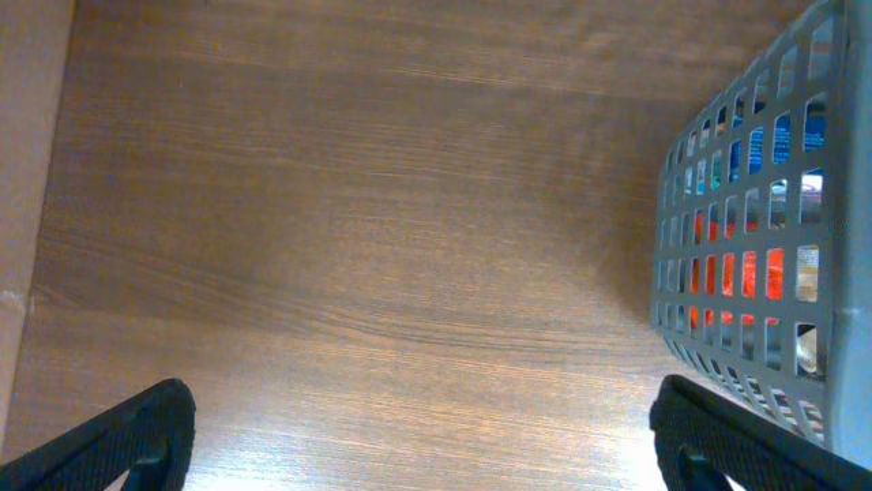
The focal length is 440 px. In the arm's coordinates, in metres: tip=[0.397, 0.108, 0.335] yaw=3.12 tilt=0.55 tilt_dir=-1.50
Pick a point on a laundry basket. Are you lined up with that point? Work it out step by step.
Laundry basket: at (782, 329)
Where the gripper would land: (455, 312)
Gap right in the picture ≈ 0.153 m
Gap up in the picture ≈ 0.007 m, after correcting for the viewing angle (in raw pixels, the point is below the landing spot)
Picture right, in the arm's axes = (cos(yaw), sin(yaw)) = (cos(3.12), sin(3.12)) = (-1.000, 0.022)
Picture up, in the arm's axes = (-sin(yaw), cos(yaw)) = (-0.022, -1.000)
Move = gap right × picture right + gap up × picture up = 0.153 × (-1.000, 0.022) + 0.007 × (-0.022, -1.000) = (-0.153, -0.004) m
New position = tip + move = (0.397, 0.108) + (-0.153, -0.004) = (0.244, 0.104) m
Length of the move = √((-0.153)² + (-0.004)²) = 0.153 m
Lined up (within 0.02 m)? 0.153 ≥ 0.02, so no
